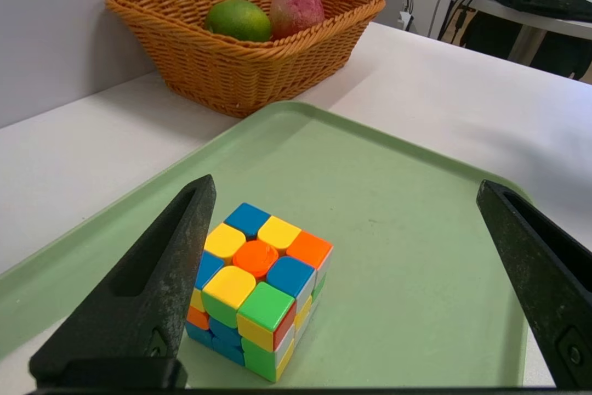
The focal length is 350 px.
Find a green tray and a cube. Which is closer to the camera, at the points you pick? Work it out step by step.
Green tray: at (419, 322), depth ≈ 21.1 cm
Cube: at (263, 265), depth ≈ 16.1 cm
Comparison: 16.1 < 21.1
Answer: cube
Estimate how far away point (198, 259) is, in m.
0.10
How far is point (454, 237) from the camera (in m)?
0.27
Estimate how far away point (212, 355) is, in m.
0.18
